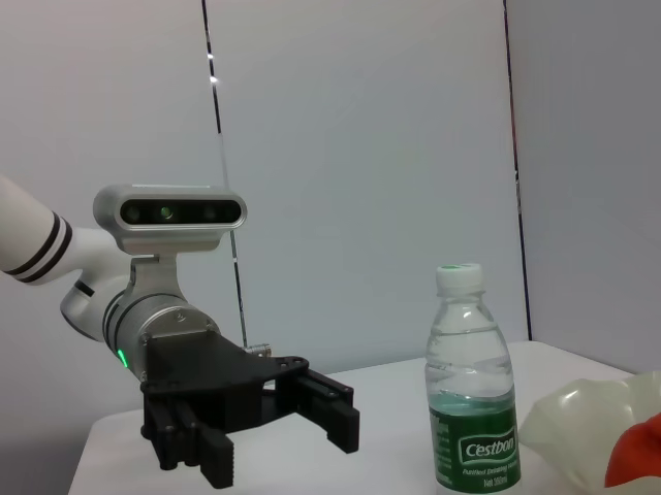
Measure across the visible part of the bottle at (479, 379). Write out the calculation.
Actual size ≈ 5.8 cm
Edges: (427, 383), (512, 377)
Size in pixels = √((512 - 427)² + (383 - 377)²) = 85 px
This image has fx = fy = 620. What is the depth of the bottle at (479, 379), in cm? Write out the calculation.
Depth = focal length × actual size / size in pixels = 620 × 5.8 / 85 = 42.3 cm
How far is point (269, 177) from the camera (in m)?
0.813
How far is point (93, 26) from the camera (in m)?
0.750
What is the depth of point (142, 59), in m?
0.764
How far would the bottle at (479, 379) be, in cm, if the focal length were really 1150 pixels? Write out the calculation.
Depth = focal length × actual size / size in pixels = 1150 × 5.8 / 85 = 78.5 cm
